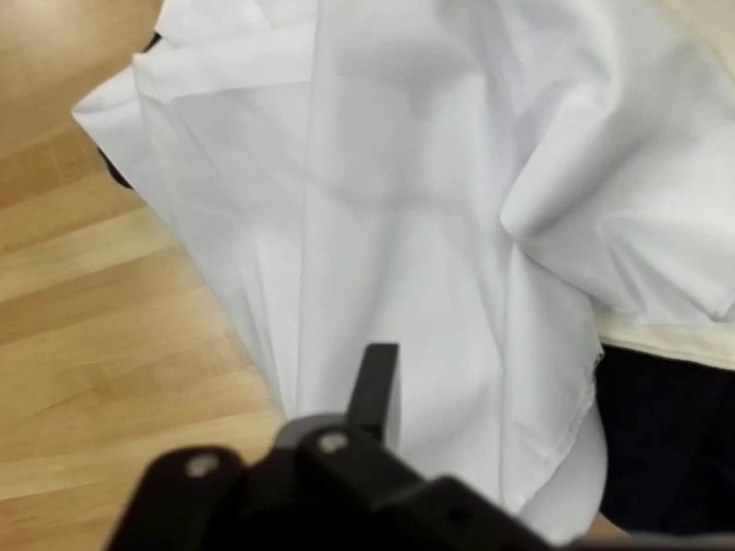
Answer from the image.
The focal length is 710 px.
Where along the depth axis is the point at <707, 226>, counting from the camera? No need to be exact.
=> 242 millimeters.
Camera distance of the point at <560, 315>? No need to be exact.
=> 247 millimeters.
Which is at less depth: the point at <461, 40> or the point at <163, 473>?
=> The point at <163, 473>.
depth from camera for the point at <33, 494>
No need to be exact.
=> 514 millimeters.
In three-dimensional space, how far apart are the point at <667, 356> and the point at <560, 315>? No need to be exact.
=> 55 millimeters.
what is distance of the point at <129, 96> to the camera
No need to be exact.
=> 310 millimeters.
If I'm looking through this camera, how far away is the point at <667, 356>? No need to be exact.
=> 266 millimeters.
